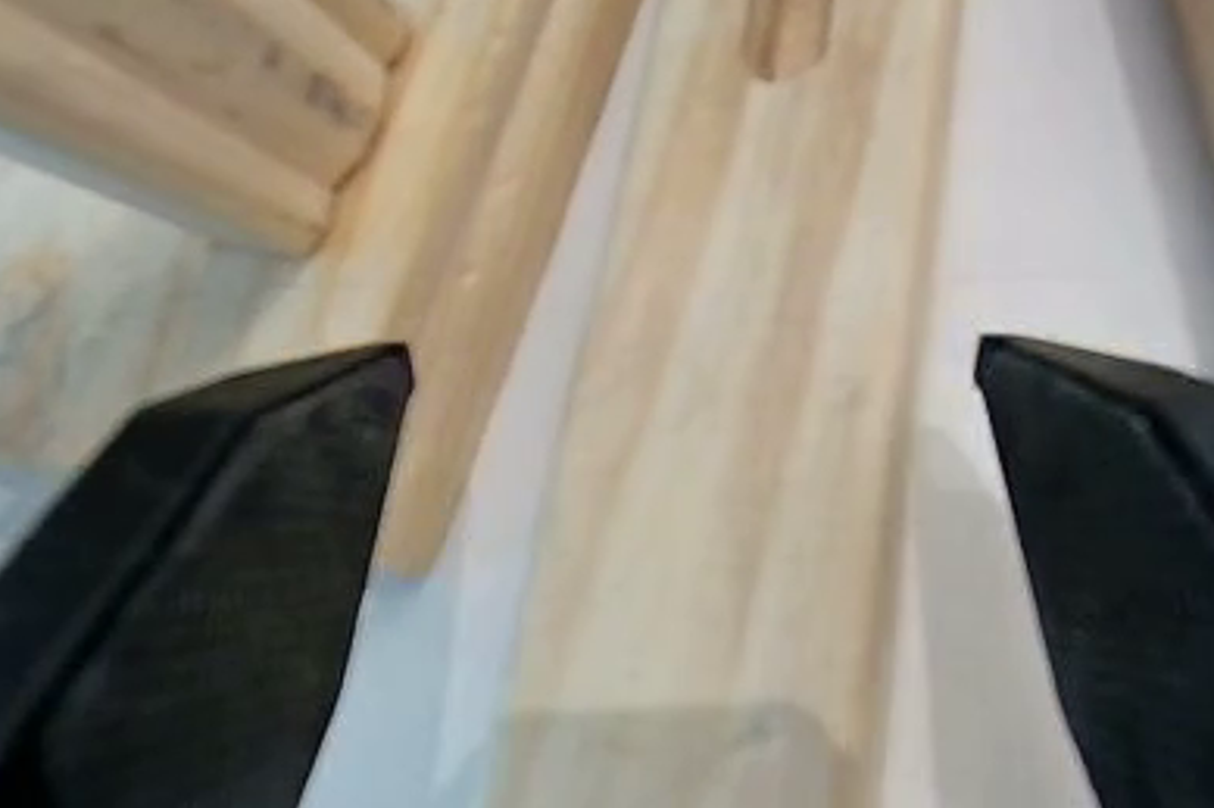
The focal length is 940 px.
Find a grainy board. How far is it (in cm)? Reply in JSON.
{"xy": [691, 734], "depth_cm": 10.4}
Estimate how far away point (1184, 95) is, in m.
0.13
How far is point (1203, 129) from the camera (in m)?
0.13
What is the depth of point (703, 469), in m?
0.11
